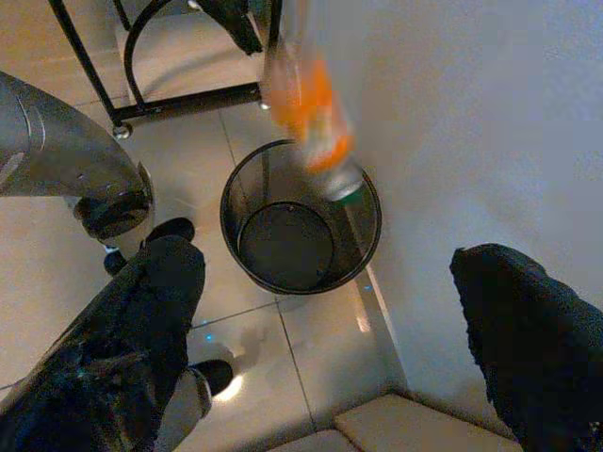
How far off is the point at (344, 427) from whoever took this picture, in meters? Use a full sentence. The point at (344, 427) has a depth from the camera of 0.659 m.
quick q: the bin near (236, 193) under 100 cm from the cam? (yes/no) yes
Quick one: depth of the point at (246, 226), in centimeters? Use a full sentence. The range from the camera to the point at (246, 226) is 76.3 cm.
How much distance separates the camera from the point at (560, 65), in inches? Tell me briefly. The point at (560, 65) is at a depth of 10.0 in.
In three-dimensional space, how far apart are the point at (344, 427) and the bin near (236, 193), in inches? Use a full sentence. The segment joining the point at (344, 427) and the bin near (236, 193) has a length of 17.5 in.
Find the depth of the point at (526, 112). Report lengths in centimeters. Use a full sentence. Relative to the camera, the point at (526, 112) sits at a depth of 29.0 cm.
